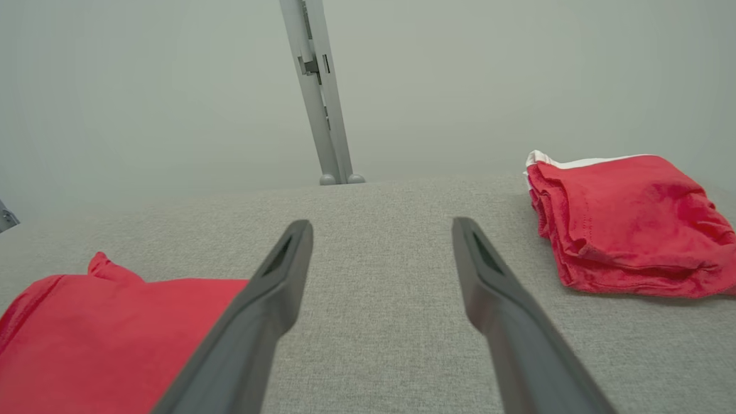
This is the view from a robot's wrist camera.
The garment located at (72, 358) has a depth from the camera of twenty-four centimetres.
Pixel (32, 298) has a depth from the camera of twenty-eight centimetres.
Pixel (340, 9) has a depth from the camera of sixty-three centimetres.
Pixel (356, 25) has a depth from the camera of sixty-four centimetres.
